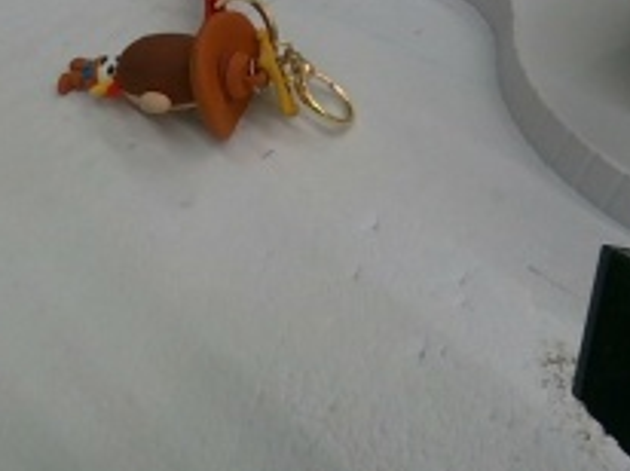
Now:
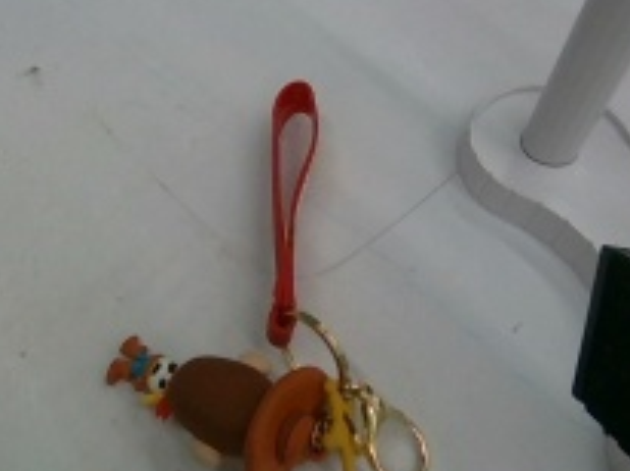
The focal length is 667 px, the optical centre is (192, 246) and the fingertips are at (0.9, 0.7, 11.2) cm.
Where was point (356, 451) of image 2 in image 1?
[290, 88]
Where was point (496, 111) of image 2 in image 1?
out of view
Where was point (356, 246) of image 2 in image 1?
out of view
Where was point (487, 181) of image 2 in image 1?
out of view
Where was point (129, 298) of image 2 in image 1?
[74, 42]
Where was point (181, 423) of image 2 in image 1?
[129, 92]
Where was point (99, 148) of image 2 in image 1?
out of view
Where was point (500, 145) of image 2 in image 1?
out of view
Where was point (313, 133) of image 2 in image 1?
out of view
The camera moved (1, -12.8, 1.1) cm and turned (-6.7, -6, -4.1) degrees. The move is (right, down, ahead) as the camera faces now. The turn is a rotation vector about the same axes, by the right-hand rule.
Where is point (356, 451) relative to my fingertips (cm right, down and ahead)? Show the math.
Match in image 1: (290, 88)
Lens distortion: small
Corrected for the turn = (290, 88) rotated by (6.7, 6, 4.1) degrees = (382, 9)
Parallax in y = 9 - 451 = -442 px
Pixels from centre = 9 - 246 = -237 px
Depth = (focal length × move down - pixels from centre × move ahead) / parallax = (667 × (-12.8) - (-237) × 1.1) / (-442) = (-8537.6 - (-260.7)) / (-442) = -8276.9 / (-442) = 18.7 cm
Right of the camera = (x - centre x) × depth / focal length = (356 - 192) × 18.7 / 667 = 4.6 cm
Down from the camera = (y - centre y) × depth / focal length = (451 - 246) × 18.7 / 667 = 5.7 cm
From the fingertips = (right, down, depth) - fingertips = (4.6, 5.7, 18.7) - (0.9, 0.7, 11.2) = (3.7, 5.0, 7.5) cm
If I closed now, would that point be between the fingertips? no
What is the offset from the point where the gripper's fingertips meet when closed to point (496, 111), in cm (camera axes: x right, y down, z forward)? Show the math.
Match in image 1: out of view, so can't triangulate
Depth ≈ 25.1 cm
Right of the camera = (x - centre x) × depth / focal length = (496 - 192) × 25.1 / 667 = 11.4 cm
Down from the camera = (y - centre y) × depth / focal length = (111 - 246) × 25.1 / 667 = -5.1 cm
From the fingertips = (right, down, depth) - fingertips = (11.4, -5.1, 25.1) - (0.9, 0.7, 11.2) = (10.5, -5.8, 13.9) cm
If I closed now, would that point be between the fingertips? no
